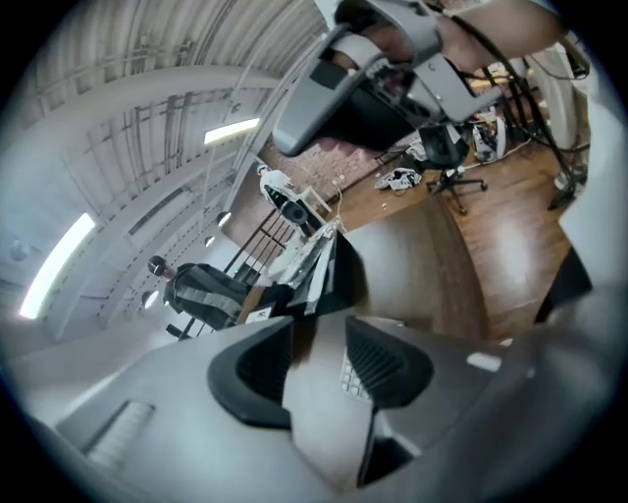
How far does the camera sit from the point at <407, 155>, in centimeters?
100.7
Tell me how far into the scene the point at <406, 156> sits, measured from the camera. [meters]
1.016
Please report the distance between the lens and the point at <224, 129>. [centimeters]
152.7
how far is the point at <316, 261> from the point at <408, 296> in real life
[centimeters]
27.6
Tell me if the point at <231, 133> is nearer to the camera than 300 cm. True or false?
True.
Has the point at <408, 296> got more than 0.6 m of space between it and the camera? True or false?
False.
